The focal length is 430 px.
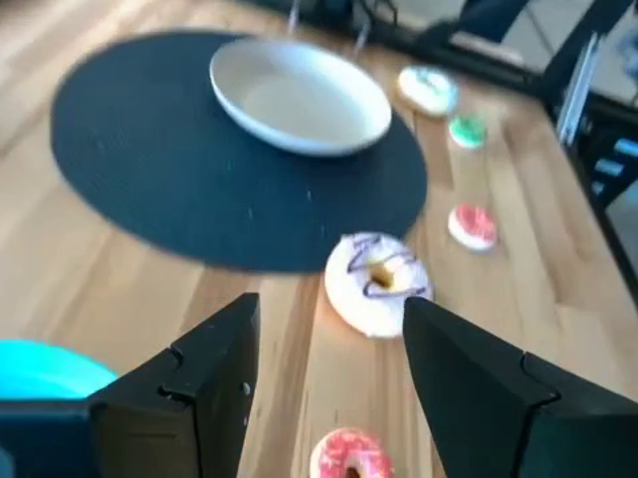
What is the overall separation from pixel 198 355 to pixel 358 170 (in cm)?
42.1

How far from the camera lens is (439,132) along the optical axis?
1.941 ft

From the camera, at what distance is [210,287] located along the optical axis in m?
0.32

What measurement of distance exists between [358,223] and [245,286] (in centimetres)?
13.6

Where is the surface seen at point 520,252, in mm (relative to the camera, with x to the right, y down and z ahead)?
(212, 15, 462)

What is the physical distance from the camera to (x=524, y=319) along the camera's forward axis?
1.303ft

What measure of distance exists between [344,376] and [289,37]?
1.771ft

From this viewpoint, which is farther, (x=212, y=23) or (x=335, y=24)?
(x=335, y=24)

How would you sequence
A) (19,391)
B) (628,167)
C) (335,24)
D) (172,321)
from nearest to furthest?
(19,391), (172,321), (335,24), (628,167)

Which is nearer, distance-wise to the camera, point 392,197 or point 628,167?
point 392,197

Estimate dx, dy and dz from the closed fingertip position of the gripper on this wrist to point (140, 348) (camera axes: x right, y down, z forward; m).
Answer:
(-0.124, 0.052, 0.168)

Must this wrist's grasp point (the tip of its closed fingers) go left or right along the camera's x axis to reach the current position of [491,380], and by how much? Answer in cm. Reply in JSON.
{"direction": "right", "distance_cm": 2.2}

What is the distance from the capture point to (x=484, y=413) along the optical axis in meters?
0.07

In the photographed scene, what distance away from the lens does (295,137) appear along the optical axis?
47.3 centimetres

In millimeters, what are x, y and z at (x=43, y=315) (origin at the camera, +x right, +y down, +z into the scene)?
(-182, 50, 274)

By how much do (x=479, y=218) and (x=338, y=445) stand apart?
0.28 m

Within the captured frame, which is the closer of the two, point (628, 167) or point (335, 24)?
point (335, 24)

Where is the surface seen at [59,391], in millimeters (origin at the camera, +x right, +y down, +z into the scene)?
(-149, 87, 238)

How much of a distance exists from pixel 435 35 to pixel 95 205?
0.63 meters

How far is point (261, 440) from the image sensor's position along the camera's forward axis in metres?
0.26

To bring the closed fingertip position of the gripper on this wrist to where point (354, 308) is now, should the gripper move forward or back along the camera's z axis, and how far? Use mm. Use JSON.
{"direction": "forward", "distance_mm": 217}

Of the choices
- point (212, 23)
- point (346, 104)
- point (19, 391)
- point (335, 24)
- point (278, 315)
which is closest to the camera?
point (19, 391)

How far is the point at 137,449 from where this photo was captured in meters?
0.04

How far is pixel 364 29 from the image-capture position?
2.365 feet

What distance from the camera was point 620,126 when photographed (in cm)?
78.0

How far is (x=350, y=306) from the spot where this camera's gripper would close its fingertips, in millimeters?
220

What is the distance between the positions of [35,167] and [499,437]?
1.316 ft
